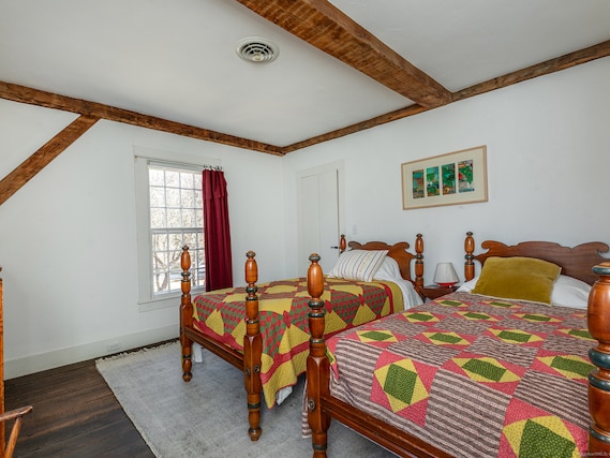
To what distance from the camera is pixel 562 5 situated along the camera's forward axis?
2.09 metres

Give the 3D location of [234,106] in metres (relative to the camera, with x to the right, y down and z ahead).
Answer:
(-0.76, -1.31, 3.46)

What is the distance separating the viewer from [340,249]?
14.2 ft

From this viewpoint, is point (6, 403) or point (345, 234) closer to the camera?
point (6, 403)

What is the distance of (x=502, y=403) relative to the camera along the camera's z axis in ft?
3.74

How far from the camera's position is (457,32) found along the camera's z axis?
2320 millimetres

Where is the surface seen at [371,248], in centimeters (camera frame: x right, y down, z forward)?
(80, 23, 401)

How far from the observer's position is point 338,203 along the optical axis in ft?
14.8

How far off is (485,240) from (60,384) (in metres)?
3.99

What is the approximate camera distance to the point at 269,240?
5.02 m

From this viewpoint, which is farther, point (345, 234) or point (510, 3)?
point (345, 234)

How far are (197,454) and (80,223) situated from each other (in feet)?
8.43

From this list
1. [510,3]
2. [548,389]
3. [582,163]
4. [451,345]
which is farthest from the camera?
[582,163]

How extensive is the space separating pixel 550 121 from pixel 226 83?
2786 millimetres

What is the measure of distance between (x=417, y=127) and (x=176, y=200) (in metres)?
3.00

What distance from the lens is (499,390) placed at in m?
1.18

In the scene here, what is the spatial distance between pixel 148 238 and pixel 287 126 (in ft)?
7.19

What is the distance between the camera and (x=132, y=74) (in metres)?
2.68

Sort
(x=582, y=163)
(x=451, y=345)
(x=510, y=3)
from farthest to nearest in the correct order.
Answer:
1. (x=582, y=163)
2. (x=510, y=3)
3. (x=451, y=345)

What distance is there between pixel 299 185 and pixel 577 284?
3.43m

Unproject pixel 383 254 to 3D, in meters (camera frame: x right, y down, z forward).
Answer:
(0.85, 0.28, 3.62)

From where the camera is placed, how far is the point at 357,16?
6.80ft
